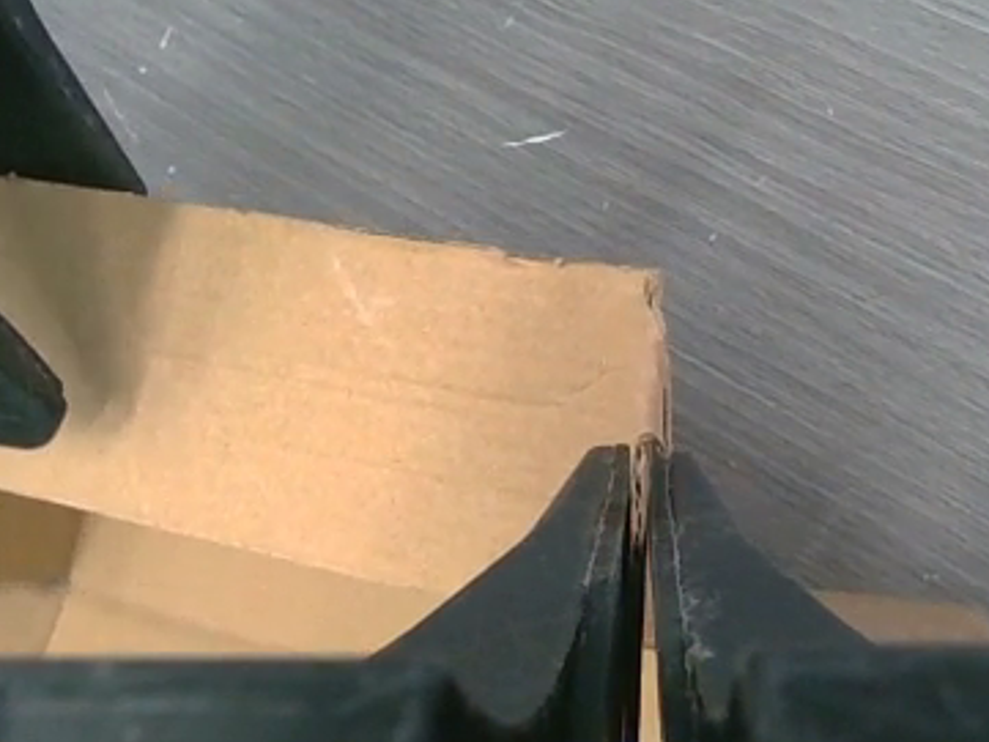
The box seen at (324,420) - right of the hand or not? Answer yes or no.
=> no
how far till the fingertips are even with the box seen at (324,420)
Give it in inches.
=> 0.9
